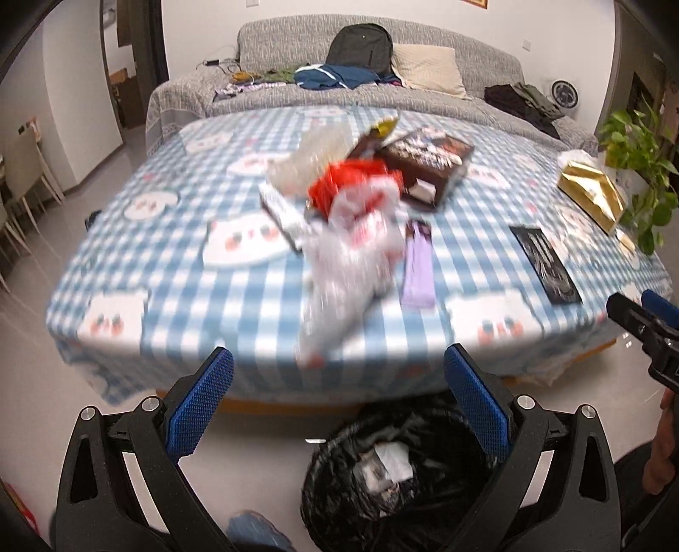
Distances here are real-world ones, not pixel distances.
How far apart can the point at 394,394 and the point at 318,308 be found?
163mm

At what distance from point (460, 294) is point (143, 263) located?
0.989 feet

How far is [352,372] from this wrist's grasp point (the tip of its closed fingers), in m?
0.062

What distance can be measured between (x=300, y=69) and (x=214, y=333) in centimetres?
139.2

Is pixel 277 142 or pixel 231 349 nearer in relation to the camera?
pixel 231 349

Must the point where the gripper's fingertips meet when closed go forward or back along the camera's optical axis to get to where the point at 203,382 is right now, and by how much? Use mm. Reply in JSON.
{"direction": "back", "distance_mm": 50}

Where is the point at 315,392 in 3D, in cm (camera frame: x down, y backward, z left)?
(10.1, -21.9, 1.9)

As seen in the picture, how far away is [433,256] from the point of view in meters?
0.227

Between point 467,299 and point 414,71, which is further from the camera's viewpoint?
point 414,71

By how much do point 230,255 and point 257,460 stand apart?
0.506 metres

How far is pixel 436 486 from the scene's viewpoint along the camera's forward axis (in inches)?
14.18

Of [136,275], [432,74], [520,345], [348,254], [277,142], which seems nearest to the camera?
[348,254]

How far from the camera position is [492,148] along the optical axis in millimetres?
440

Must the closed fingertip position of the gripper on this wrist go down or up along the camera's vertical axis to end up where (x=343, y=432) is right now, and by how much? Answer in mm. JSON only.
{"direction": "down", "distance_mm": 169}

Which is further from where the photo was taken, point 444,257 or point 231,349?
point 444,257

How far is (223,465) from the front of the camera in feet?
1.478

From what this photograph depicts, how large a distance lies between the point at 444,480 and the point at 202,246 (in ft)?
1.737

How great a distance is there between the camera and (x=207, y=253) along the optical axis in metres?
0.222

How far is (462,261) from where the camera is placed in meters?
0.224

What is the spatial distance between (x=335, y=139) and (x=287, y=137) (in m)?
0.150

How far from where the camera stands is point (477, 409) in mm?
74

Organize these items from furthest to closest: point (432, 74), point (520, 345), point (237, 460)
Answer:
point (432, 74) > point (237, 460) > point (520, 345)

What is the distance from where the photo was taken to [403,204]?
0.900 feet

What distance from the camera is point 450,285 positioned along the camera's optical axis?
20.6 centimetres

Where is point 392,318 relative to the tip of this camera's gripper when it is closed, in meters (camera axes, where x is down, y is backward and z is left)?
(-0.006, -0.055, -0.040)

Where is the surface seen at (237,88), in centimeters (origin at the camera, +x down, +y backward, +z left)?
(-90.5, -93.3, 47.8)

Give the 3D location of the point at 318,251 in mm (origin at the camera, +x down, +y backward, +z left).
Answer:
(-18, -167, 12)
